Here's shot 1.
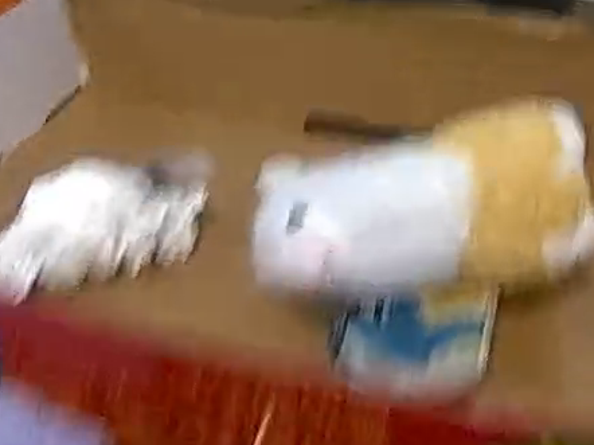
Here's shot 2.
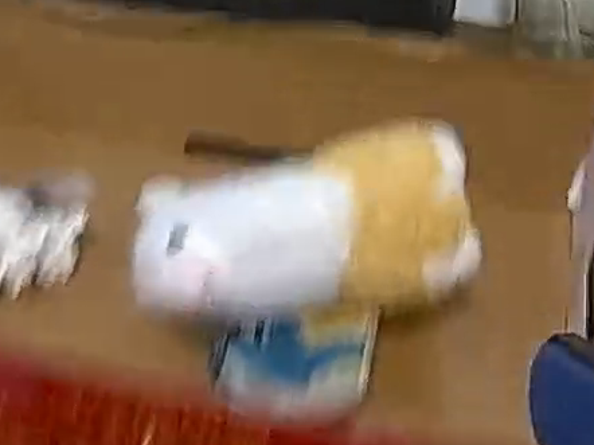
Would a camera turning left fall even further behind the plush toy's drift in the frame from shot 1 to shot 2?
no

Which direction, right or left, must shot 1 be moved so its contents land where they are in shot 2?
left

